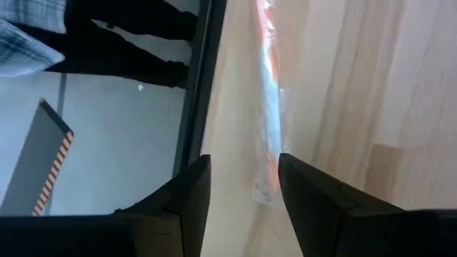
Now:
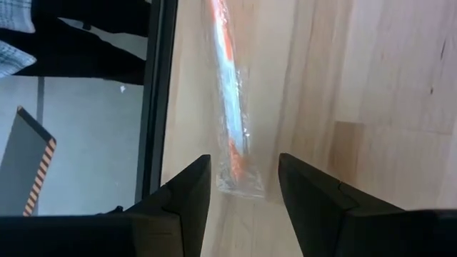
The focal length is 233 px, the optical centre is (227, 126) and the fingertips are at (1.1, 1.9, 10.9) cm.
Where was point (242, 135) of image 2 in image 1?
[281, 150]
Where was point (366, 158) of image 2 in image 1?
[403, 182]
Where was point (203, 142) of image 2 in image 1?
[241, 154]
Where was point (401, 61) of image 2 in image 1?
[445, 89]
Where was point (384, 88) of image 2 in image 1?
[426, 115]
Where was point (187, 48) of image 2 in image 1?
[231, 61]
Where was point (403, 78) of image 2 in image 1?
[447, 106]
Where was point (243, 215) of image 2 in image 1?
[275, 224]
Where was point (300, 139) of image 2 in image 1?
[337, 159]
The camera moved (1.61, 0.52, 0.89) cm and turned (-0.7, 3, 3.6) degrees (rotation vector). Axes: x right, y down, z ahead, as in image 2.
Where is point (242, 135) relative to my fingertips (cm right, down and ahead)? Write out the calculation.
Match in image 1: (281, 150)
Lens distortion: small
With the camera's turn undone = (281, 150) rotated by (0.7, -3, -3.6) degrees = (270, 144)
Disparity in x = 270 - 242 = 28 px
Pixels from centre = 270 - 227 = 43 px
Depth = (focal length · move right - pixels from centre · move ahead) / disparity = (233 · 1.61 - 43 · 0.89) / 28 = (375.13 - 38.27) / 28 = 336.86 / 28 = 12.0 cm
Right of the camera = (x - centre x) · depth / focal length = (242 - 227) · 12.0 / 233 = 0.8 cm
Down from the camera = (y - centre y) · depth / focal length = (135 - 126) · 12.0 / 233 = 0.5 cm
From the fingertips = (right, down, depth) - fingertips = (0.8, 0.5, 12.0) - (1.1, 1.9, 10.9) = (-0.3, -1.4, 1.1) cm
Between the fingers? no
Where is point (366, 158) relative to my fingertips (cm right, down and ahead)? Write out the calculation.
Match in image 1: (403, 182)
Lens distortion: small
With the camera's turn undone = (403, 182) rotated by (0.7, -3, -3.6) degrees = (387, 167)
Disparity in x = 387 - 366 = 21 px
Pixels from centre = 387 - 227 = 160 px
Depth = (focal length · move right - pixels from centre · move ahead) / disparity = (233 · 1.61 - 160 · 0.89) / 21 = (375.13 - 142.4) / 21 = 232.73 / 21 = 11.1 cm
Right of the camera = (x - centre x) · depth / focal length = (366 - 227) · 11.1 / 233 = 6.6 cm
Down from the camera = (y - centre y) · depth / focal length = (158 - 126) · 11.1 / 233 = 1.5 cm
From the fingertips = (right, down, depth) - fingertips = (6.6, 1.5, 11.1) - (1.1, 1.9, 10.9) = (5.5, -0.4, 0.2) cm
Between the fingers? no
